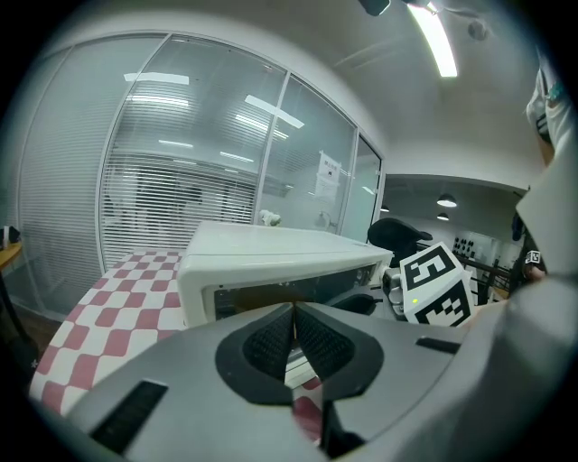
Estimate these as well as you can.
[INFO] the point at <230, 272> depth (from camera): 10.1 centimetres
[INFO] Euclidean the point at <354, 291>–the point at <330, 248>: 8.1 centimetres
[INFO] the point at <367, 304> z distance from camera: 17.1 centimetres
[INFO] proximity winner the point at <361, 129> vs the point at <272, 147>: the point at <272, 147>
